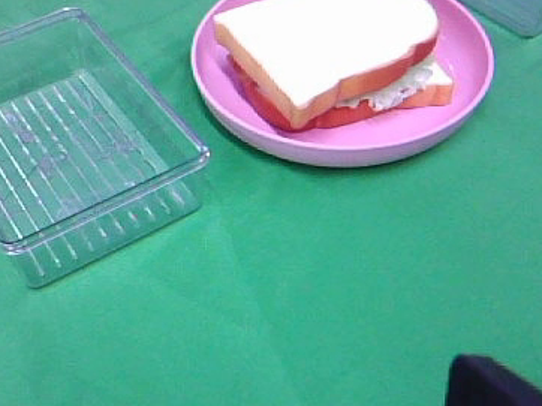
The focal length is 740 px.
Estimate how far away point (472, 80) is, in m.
0.513
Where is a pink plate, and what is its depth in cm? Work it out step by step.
Pixel: (391, 137)
Edge pixels: (192, 65), (493, 65)
Apparent size = 493 - 192 = 301 px
Real size ≈ 20.7 cm
Distance = focal length · real size / apparent size = 740 · 20.7 / 301 = 50.9 cm
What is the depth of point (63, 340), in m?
0.417
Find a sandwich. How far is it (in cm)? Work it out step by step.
Pixel: (331, 51)
Edge pixels: (236, 75), (439, 28)
Apparent size = √((439 - 236)² + (75 - 28)²) = 208 px
Real size ≈ 14.0 cm
Distance = focal length · real size / apparent size = 740 · 14.0 / 208 = 49.8 cm
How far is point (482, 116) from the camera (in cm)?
51.9
